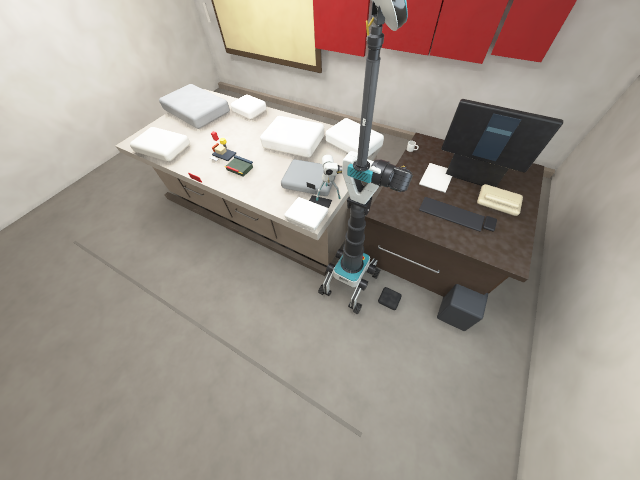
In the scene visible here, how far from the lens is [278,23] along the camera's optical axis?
138.54 inches

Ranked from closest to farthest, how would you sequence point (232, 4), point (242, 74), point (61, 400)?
1. point (61, 400)
2. point (232, 4)
3. point (242, 74)

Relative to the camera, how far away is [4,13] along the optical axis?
8.487 feet

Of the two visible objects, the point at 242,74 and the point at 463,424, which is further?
the point at 242,74

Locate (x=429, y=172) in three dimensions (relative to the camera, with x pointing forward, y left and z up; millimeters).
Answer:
(2295, -957, 590)

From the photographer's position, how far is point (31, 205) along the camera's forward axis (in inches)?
130.56

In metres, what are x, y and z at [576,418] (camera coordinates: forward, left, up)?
(1.492, -1.458, -1.015)

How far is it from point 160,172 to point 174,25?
2638 mm

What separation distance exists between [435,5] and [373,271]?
2.683 meters

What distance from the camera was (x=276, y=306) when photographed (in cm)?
247.3

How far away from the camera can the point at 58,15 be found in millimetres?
2898

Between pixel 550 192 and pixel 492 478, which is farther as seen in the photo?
pixel 550 192

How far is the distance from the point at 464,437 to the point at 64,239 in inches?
172.82

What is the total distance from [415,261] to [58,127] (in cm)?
446.7

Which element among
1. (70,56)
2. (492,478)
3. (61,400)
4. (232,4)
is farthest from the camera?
(232,4)

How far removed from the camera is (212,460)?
1846 mm

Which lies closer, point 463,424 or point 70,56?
point 463,424

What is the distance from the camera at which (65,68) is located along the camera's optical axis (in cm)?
310.7

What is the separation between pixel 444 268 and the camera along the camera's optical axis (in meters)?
2.094

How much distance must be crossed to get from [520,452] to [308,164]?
2.611 meters

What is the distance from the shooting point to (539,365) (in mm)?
1992

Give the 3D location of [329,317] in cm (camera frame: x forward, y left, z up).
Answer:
(239.3, -8.7, -70.7)

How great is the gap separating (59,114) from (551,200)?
5954 mm
